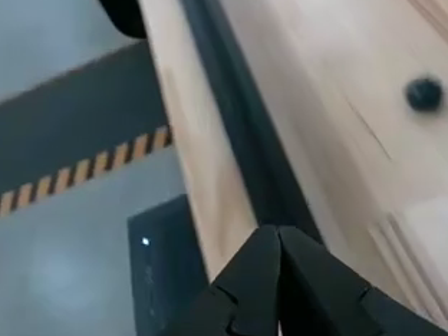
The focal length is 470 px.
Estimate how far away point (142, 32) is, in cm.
43.5
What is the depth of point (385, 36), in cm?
22.0
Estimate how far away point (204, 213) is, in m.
0.20
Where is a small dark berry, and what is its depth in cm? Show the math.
Location: (425, 88)
Endpoints: (405, 94), (442, 94)
Apparent size = 442 - 405 = 37 px
Physical size ≈ 1.5 cm
Distance from the camera = focal length * physical size / apparent size = 470 * 1.5 / 37 = 19.1 cm
